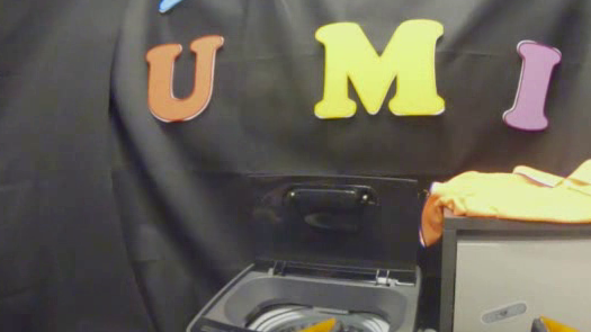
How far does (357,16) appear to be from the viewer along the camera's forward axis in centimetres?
94.0

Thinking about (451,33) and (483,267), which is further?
(451,33)

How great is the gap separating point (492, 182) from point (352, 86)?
0.569m

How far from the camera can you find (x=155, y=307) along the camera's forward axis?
1.211 meters

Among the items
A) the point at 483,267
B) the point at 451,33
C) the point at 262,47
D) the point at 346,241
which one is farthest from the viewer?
the point at 262,47

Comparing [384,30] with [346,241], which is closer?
[346,241]

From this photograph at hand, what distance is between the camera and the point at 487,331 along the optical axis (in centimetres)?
37.1

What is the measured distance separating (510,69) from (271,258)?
819 millimetres

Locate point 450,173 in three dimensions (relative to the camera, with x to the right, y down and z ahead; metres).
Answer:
(0.411, 0.023, 0.903)

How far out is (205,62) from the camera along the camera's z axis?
1.105 meters

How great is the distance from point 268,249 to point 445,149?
0.540m

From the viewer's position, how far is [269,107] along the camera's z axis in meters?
1.053

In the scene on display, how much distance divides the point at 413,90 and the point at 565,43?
0.472 meters

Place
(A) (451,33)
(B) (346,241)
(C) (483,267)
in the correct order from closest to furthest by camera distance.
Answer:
(C) (483,267), (B) (346,241), (A) (451,33)

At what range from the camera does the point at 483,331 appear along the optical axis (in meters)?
0.373

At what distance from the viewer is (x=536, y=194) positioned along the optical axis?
0.404 meters

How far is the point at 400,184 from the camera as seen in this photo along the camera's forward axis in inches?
26.00

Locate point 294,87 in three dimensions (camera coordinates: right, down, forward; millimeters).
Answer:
(-14, -252, 1018)

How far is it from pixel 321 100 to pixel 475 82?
42.4 centimetres

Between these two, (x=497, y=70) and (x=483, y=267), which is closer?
(x=483, y=267)

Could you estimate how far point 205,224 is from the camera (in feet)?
3.881

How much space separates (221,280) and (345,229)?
0.695m

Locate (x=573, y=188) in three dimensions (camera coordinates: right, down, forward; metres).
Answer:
(0.396, 0.036, 0.411)
